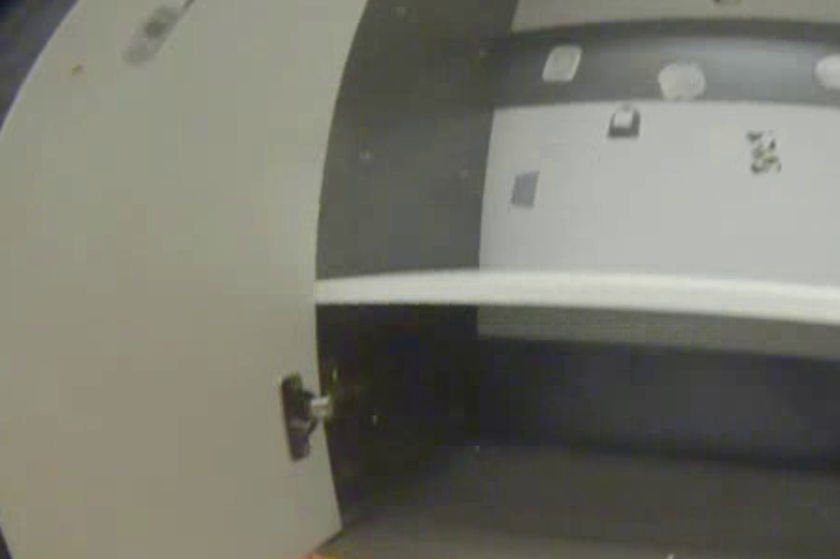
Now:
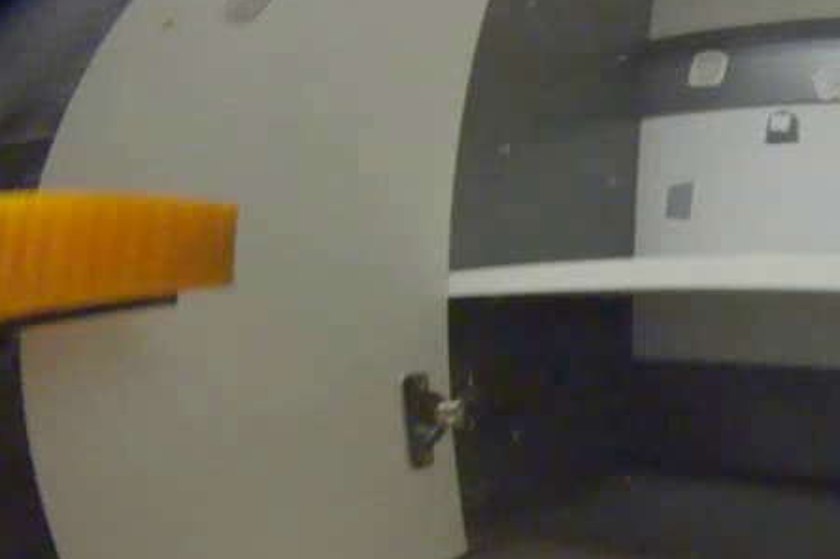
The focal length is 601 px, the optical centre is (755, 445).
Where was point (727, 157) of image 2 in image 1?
[571, 150]
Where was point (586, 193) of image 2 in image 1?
[438, 187]
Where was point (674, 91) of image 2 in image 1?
[528, 84]
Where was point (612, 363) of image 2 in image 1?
[457, 343]
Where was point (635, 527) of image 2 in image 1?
[482, 498]
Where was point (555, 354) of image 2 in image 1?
[406, 342]
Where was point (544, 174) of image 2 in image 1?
[399, 174]
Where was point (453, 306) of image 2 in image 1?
[320, 312]
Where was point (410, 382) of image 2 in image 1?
[286, 383]
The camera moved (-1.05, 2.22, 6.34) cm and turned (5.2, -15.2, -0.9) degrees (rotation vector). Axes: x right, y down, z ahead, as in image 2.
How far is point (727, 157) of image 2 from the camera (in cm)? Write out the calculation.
In image 1: (571, 150)
Lens distortion: too large to triangulate
Depth by eye ≈ 51.8 cm
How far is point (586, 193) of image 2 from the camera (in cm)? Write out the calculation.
In image 1: (438, 187)
Lens distortion: too large to triangulate
Depth by eye ≈ 46.8 cm
